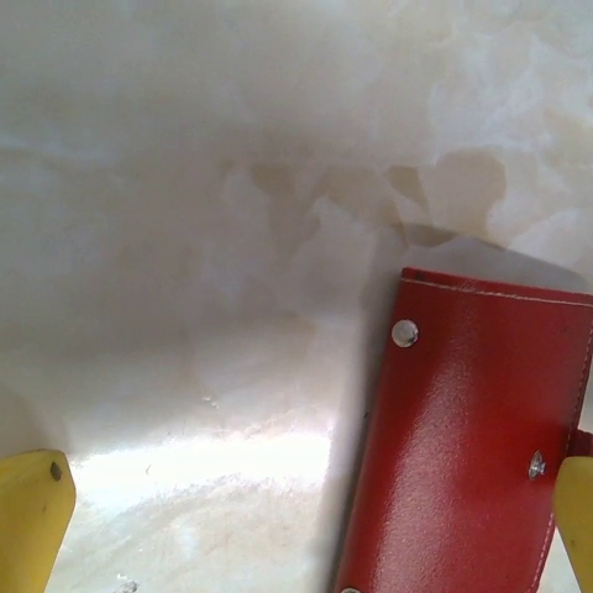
By how much, and which way, is the small red folding card holder at pixel (475, 420) off to the side of the gripper?
(A) 43 millimetres to the right
(B) 43 millimetres to the left
A

How far ahead of the fingertips is the small red folding card holder at pixel (475, 420), measured along the gripper's pointing direction?
(A) 67 millimetres
(B) 33 millimetres
(C) 16 millimetres
B

